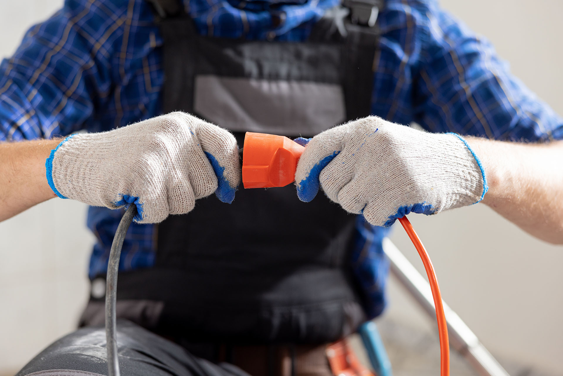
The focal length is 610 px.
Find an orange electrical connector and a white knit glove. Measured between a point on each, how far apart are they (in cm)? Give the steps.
Orange electrical connector: at (269, 160), depth ~ 51.3 cm
White knit glove: at (148, 166), depth ~ 50.9 cm
Offset across the image ~ 10.1 cm
Depth offset = 51.3 - 50.9 = 0.4 cm
Straight-line distance = sqrt(offset across the image**2 + depth offset**2) = sqrt(10.1**2 + 0.4**2) = 10.1 cm
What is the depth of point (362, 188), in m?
0.519
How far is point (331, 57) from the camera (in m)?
0.733
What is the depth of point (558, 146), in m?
0.702
